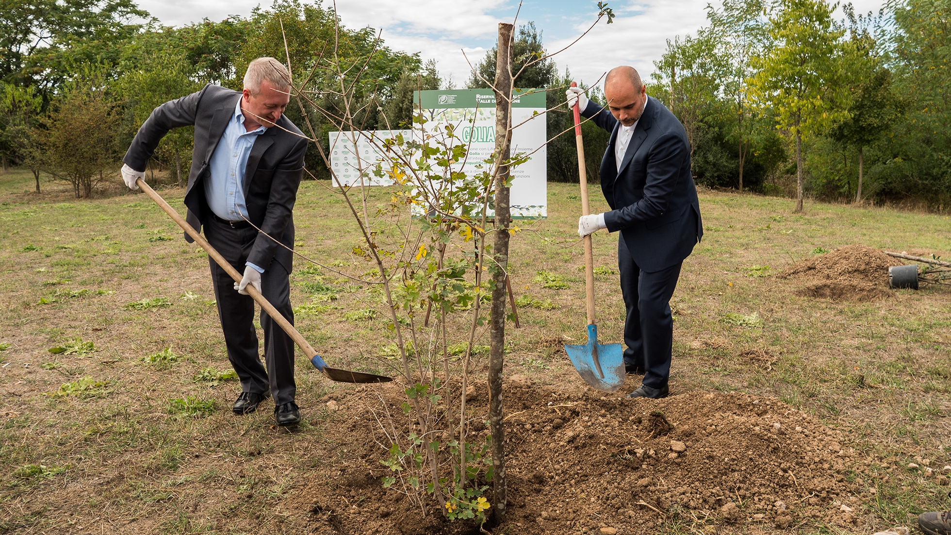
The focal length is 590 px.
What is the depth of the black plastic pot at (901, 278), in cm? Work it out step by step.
Endpoints: (889, 276), (917, 276)
True size ≈ 32.4 cm
Size in the image = 917 - 889 = 28 px
Depth = focal length × true size / size in the image = 590 × 32.4 / 28 = 682.7 cm
